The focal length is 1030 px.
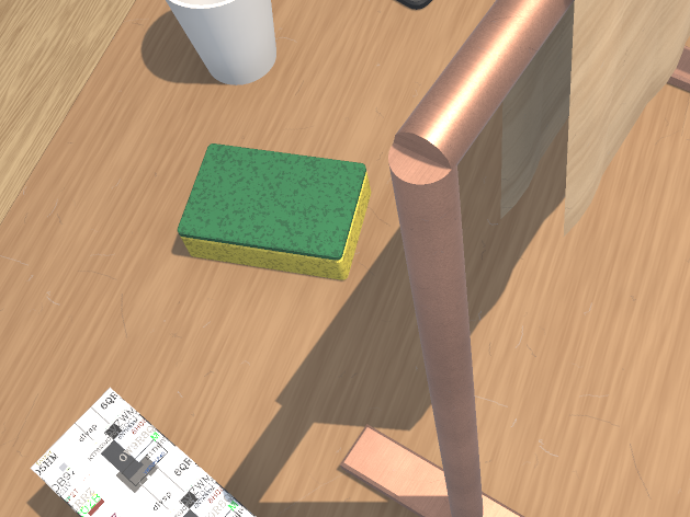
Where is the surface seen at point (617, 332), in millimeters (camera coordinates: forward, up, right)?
(644, -47, 172)

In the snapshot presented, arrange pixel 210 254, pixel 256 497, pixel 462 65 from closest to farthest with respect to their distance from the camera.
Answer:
pixel 462 65, pixel 256 497, pixel 210 254

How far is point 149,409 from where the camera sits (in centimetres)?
66.3

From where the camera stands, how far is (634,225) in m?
0.679

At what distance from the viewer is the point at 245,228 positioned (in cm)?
67.9

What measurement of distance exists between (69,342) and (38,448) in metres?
0.074

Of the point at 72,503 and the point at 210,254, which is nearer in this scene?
the point at 72,503

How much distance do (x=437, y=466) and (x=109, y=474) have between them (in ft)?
0.618

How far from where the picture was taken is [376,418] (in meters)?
0.638

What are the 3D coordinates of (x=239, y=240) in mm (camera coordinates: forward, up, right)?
(675, 12, -69)

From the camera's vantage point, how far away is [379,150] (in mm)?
737

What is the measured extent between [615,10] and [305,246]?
1.180 ft

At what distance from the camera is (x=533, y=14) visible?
0.288m

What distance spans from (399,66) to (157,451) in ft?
1.160

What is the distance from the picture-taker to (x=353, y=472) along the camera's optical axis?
2.010ft

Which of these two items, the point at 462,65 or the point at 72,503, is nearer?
the point at 462,65

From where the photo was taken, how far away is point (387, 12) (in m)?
0.800

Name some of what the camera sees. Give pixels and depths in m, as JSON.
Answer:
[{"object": "sponge", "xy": [276, 210], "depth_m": 0.682}, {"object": "box", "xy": [158, 504], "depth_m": 0.557}]
